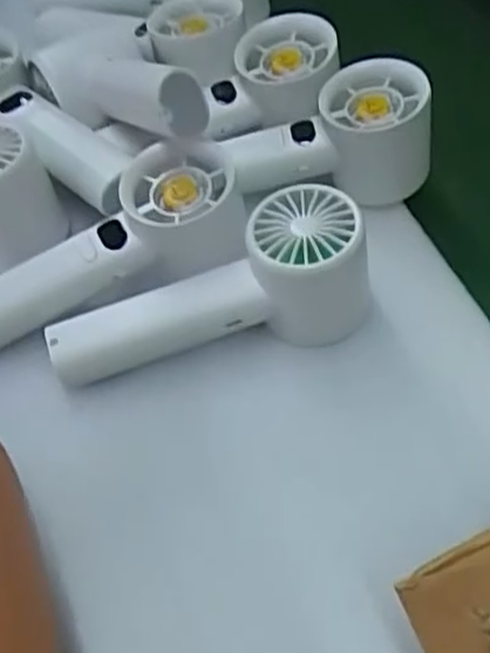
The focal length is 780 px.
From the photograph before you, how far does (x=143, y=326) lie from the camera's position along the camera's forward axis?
37.7 cm

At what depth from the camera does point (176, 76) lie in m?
0.369

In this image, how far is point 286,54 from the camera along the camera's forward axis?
0.444 metres

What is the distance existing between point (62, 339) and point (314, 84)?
0.650 ft

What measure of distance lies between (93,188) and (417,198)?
17.7cm

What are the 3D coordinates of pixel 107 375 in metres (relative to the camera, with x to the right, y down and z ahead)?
(-0.066, 0.024, 0.375)

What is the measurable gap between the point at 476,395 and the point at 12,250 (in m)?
0.246

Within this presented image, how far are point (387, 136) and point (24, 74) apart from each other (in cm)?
20.2

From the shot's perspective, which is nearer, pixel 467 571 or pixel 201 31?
pixel 467 571

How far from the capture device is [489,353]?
0.368 m

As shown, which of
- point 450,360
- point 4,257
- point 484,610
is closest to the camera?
point 484,610

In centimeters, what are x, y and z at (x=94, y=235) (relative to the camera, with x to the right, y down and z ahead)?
(-7.4, -4.5, 38.8)

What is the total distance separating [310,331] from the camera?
383 millimetres

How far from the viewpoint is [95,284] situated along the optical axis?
37.9 cm

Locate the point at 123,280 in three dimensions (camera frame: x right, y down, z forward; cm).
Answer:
(-5.9, -2.2, 38.0)

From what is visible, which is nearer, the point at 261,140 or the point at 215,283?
the point at 215,283

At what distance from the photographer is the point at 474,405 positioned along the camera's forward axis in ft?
1.148

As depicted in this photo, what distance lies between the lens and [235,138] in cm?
44.3

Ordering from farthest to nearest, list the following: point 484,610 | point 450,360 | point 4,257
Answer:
point 4,257
point 450,360
point 484,610

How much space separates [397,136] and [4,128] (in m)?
0.199

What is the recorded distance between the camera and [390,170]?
0.430m

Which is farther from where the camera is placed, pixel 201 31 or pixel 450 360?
pixel 201 31

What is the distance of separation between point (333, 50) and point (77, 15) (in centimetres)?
17.0
